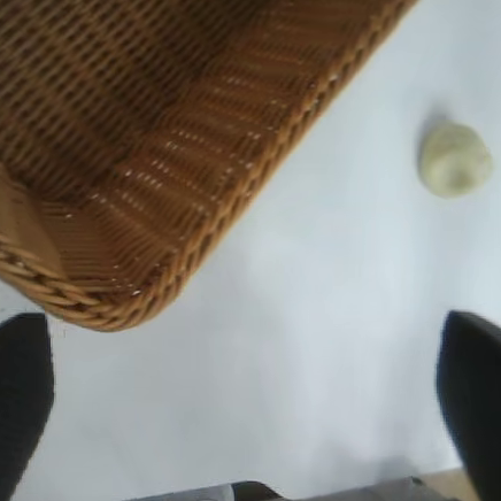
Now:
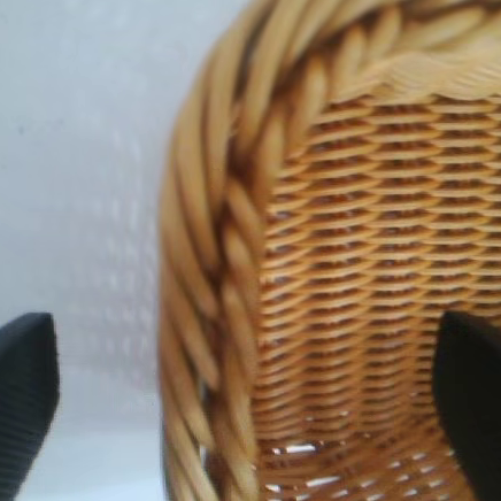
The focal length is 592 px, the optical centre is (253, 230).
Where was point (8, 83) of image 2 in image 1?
out of view
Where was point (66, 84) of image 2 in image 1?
out of view
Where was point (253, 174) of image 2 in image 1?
out of view
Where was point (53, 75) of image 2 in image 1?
out of view
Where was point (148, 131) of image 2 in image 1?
out of view
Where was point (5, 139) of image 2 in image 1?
out of view
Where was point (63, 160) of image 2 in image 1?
out of view
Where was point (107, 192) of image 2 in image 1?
out of view
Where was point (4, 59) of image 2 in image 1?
out of view
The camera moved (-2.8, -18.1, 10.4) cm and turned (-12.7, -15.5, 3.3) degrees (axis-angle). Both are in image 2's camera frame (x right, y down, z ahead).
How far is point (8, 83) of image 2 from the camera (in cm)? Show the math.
Match in image 1: out of view, so can't triangulate
Estimated depth ≈ 14.9 cm
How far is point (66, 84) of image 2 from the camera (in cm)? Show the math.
Match in image 1: out of view, so can't triangulate
Estimated depth ≈ 15.3 cm
